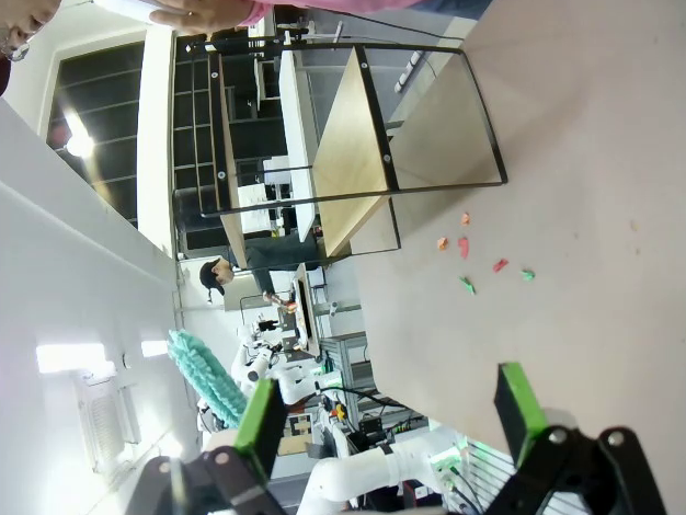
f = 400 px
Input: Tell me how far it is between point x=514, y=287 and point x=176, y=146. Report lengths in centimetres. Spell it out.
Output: Five hundred sixty-three centimetres.
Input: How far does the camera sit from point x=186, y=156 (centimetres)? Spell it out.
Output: Five hundred twenty-three centimetres.
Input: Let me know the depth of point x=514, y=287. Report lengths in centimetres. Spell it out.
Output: Forty-seven centimetres.
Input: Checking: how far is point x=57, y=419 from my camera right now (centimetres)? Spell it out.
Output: One hundred ninety-four centimetres.
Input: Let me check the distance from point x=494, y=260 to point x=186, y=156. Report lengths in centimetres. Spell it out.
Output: Five hundred forty-nine centimetres.
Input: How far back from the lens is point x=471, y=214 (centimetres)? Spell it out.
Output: Fifty-five centimetres.
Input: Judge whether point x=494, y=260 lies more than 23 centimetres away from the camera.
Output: Yep.
